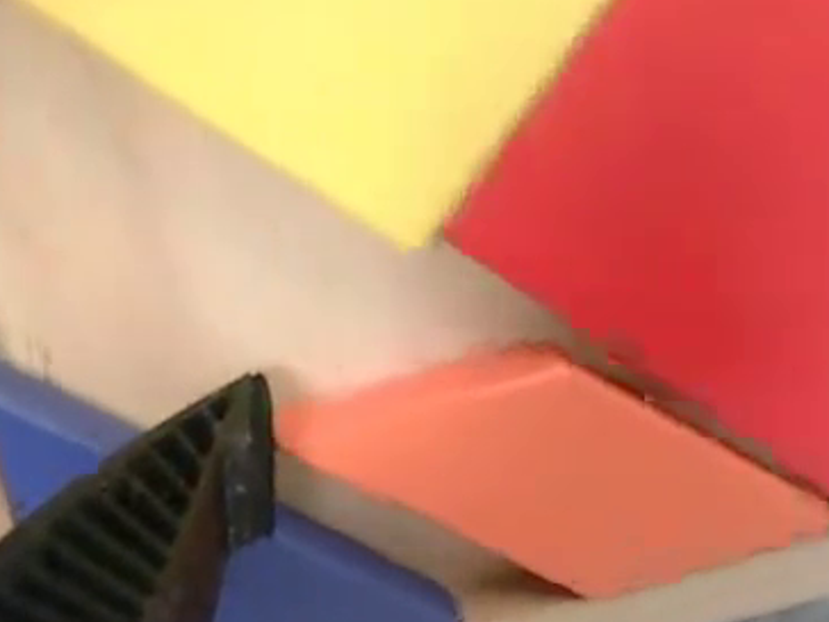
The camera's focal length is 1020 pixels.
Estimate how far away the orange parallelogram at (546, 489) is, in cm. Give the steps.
True size ≈ 2.6 cm
Edges: (512, 562), (600, 379)
Size in the image = √((600 − 512)² + (562 − 379)²) = 203 px
Depth = focal length × true size ÷ size in the image = 1020 × 2.6 ÷ 203 = 13.1 cm
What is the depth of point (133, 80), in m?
0.109
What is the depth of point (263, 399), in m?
0.117
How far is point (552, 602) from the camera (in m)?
0.132
